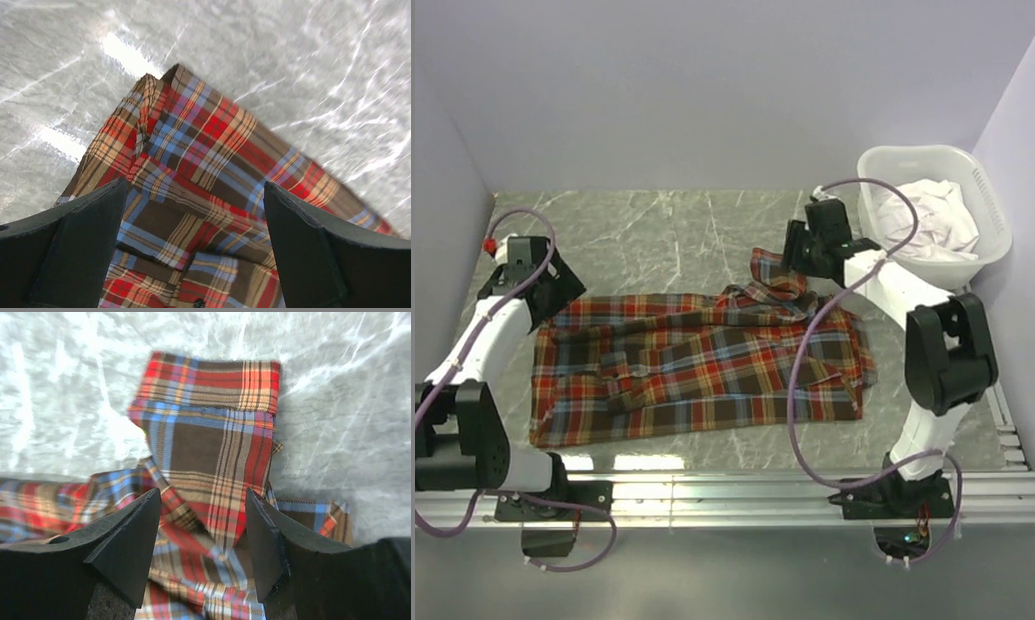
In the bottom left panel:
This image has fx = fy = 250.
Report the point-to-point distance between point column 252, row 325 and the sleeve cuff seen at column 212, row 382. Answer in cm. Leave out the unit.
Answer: 6.1
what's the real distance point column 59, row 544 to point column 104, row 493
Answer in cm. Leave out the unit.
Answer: 18.3
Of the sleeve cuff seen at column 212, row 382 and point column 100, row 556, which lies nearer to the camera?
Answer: point column 100, row 556
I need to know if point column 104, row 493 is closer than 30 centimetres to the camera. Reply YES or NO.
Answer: YES
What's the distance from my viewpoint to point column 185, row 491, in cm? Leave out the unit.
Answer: 20.4
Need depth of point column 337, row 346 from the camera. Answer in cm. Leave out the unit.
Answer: 20.8
